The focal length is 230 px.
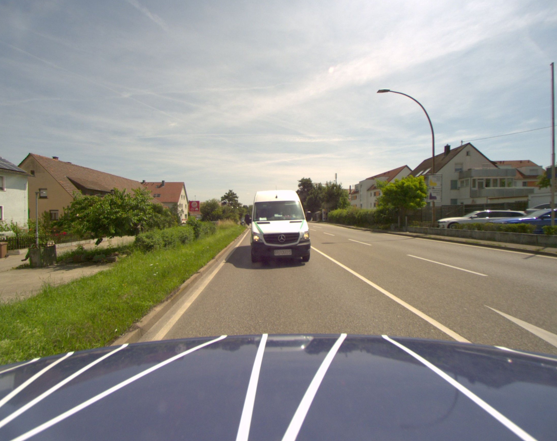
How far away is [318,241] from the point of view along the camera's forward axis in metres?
14.6

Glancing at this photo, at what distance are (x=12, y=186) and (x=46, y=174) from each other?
8.29 metres

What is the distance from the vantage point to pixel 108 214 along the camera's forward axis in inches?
401

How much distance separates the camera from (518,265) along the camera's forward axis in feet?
24.7

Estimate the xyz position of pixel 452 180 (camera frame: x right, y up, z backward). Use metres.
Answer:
(26.01, 6.05, -36.57)

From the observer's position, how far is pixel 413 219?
20.8m

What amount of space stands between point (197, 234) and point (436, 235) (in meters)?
16.2

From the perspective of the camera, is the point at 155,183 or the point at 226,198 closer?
the point at 226,198

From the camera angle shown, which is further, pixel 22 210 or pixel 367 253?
pixel 22 210

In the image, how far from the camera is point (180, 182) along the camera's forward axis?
65690mm

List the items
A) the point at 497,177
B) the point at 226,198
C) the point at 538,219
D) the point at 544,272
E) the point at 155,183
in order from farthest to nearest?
the point at 155,183, the point at 226,198, the point at 497,177, the point at 538,219, the point at 544,272

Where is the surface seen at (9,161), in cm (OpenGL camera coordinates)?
(-2795, 601, -2237)

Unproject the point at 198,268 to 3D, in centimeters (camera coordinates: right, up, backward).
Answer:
(-232, -138, -657)

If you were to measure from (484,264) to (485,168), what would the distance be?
3555 cm

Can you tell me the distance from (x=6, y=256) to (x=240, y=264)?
16084mm

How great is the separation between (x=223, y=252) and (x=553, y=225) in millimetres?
13355

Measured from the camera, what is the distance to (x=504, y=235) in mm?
11042

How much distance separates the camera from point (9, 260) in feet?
42.7

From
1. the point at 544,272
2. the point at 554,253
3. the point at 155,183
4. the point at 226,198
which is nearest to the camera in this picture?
the point at 544,272

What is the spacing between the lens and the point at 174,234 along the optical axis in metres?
13.8

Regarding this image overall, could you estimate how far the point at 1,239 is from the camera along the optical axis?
16643mm

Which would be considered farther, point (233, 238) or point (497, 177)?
point (497, 177)

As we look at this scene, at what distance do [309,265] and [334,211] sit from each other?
3941 centimetres
